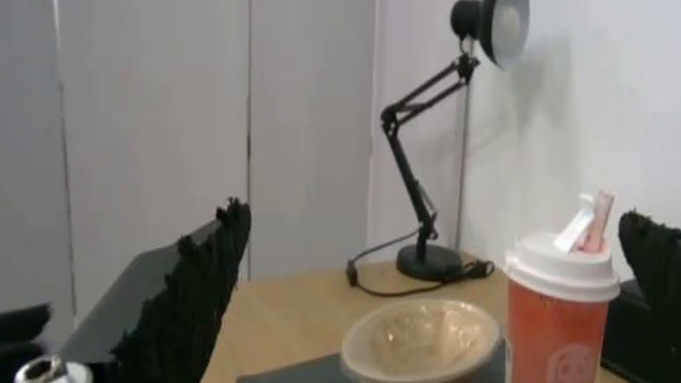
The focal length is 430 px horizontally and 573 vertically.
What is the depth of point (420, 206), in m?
0.959
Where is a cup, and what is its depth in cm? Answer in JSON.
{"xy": [562, 292], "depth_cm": 31.6}
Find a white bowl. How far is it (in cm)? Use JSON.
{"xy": [411, 354], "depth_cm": 56.4}
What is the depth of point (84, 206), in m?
1.001
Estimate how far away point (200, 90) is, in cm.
107.7
